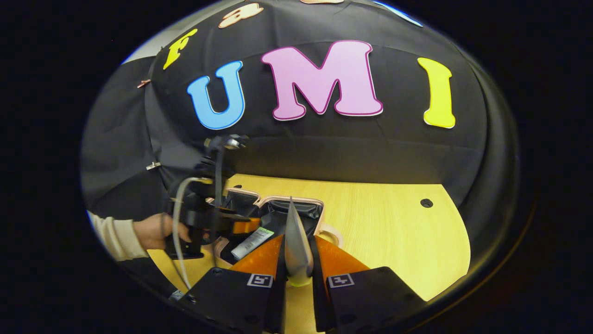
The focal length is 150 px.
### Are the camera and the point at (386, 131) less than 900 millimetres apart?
yep

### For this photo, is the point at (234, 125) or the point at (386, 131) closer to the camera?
the point at (386, 131)

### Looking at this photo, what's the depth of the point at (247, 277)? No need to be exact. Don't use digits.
sixty-one millimetres

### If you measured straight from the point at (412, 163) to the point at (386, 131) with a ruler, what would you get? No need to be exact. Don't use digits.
one hundred eighty-eight millimetres

